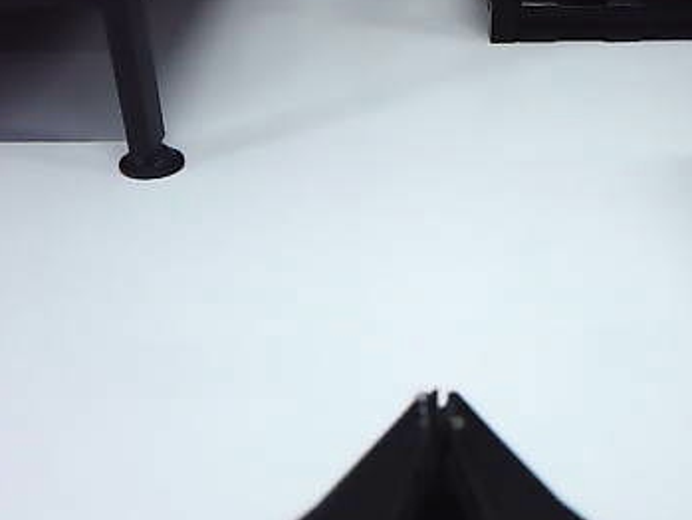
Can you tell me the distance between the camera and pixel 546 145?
42.7 cm

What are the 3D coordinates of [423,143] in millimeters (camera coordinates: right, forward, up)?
(37, 433, 56)

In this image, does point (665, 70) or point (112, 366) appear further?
point (665, 70)

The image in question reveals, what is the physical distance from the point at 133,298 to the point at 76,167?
0.358 ft

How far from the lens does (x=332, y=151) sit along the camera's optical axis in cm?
42.7

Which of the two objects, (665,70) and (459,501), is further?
(665,70)

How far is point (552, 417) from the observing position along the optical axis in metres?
0.276

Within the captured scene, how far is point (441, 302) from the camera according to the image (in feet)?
1.073

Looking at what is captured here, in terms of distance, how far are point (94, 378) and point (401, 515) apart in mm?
225

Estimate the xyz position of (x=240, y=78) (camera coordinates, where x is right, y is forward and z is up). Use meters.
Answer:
(-0.057, 0.501, 0.100)

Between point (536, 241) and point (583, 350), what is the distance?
0.229 ft

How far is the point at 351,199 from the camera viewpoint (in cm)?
39.1

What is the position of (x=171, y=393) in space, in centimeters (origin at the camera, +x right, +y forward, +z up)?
(-5.5, 29.3, -4.2)

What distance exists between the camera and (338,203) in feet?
1.273

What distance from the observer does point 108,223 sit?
1.245ft

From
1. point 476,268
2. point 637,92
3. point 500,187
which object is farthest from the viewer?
point 637,92

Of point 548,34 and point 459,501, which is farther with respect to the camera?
point 548,34

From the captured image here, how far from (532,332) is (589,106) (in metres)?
0.197

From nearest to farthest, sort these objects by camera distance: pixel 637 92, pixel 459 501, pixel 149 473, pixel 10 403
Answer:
pixel 459 501 < pixel 149 473 < pixel 10 403 < pixel 637 92

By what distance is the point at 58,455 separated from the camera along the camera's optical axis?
27.4 cm

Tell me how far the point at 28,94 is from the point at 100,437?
26.6cm

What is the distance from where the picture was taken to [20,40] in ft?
1.804
